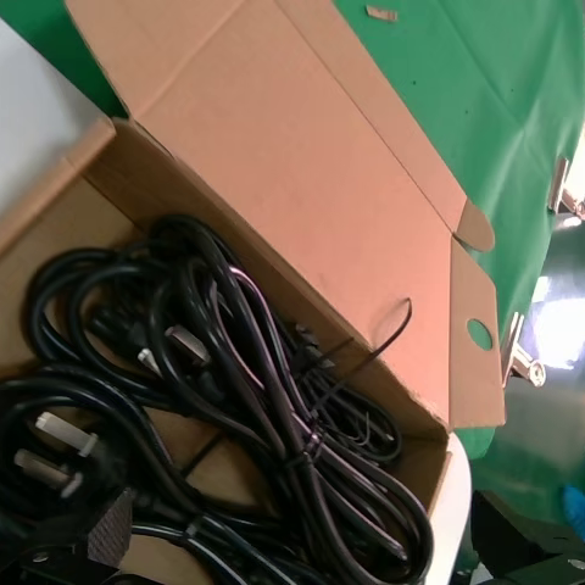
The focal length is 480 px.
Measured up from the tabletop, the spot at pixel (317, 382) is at 3.6 centimetres.
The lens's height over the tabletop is 21.6 centimetres.
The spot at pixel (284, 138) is 3.2 centimetres above the tabletop.
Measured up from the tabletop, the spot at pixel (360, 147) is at 2.0 centimetres.
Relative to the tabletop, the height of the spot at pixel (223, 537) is 2.8 centimetres.
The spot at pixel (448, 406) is 5.5 centimetres above the tabletop.
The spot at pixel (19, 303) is 0.0 centimetres above the tabletop.
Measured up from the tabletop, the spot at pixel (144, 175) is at 3.2 centimetres.
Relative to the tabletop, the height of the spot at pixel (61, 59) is 0.0 centimetres.
